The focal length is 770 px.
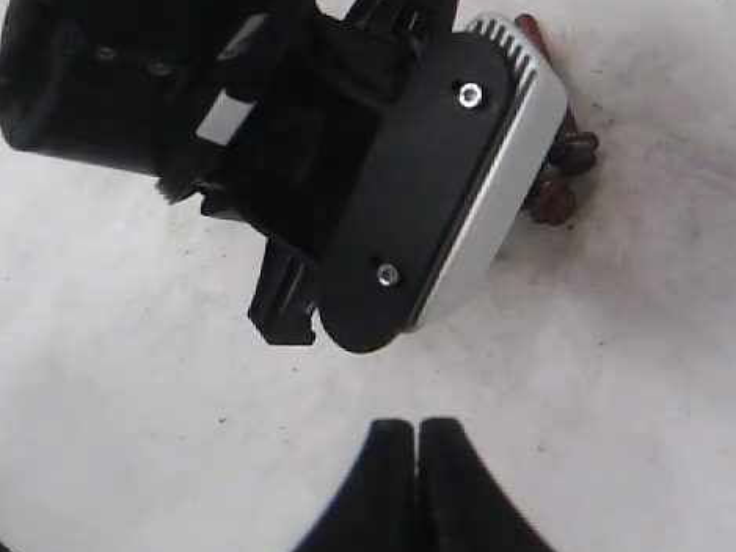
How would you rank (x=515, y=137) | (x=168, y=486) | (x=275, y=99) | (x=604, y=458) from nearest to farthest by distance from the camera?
(x=515, y=137), (x=275, y=99), (x=604, y=458), (x=168, y=486)

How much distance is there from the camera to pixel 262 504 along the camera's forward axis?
0.353 meters

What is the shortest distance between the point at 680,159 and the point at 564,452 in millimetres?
117

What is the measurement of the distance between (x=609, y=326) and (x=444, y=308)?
0.432 ft

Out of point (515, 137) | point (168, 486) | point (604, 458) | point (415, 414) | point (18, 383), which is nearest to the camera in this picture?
point (515, 137)

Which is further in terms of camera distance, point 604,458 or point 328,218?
point 604,458

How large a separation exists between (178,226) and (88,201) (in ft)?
0.241

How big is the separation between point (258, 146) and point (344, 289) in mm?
50

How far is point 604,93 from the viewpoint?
298 millimetres

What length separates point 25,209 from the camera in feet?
1.571

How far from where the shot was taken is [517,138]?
0.162m

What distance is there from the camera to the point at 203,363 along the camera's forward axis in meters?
0.386

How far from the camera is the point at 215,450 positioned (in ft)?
1.222

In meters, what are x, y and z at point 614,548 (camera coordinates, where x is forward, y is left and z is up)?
(0.270, -0.087, -0.096)

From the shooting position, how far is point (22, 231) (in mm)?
477

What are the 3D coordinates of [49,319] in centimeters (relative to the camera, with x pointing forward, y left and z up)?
(45.1, 17.9, -2.4)

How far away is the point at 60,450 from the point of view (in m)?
0.428

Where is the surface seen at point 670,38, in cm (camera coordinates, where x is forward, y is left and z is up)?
(28.8, -11.6, 9.1)

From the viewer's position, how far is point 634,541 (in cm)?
26.7

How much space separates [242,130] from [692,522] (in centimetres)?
19.6

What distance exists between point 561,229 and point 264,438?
16.5 cm

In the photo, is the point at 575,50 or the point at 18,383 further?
the point at 18,383

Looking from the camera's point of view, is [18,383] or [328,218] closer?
[328,218]
